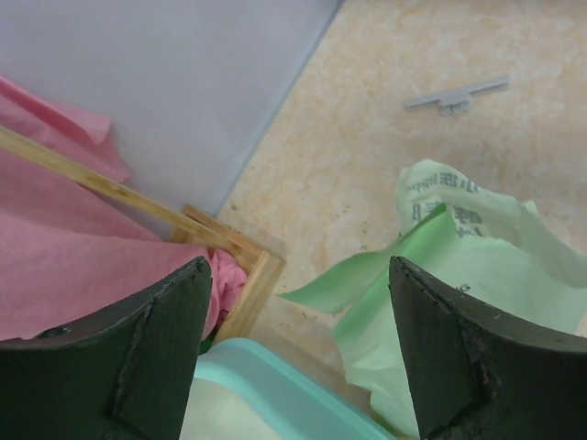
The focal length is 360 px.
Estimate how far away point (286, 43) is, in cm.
72.9
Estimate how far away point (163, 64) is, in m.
0.569
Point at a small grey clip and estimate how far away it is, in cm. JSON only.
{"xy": [453, 101], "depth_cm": 54.1}
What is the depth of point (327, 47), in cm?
73.4
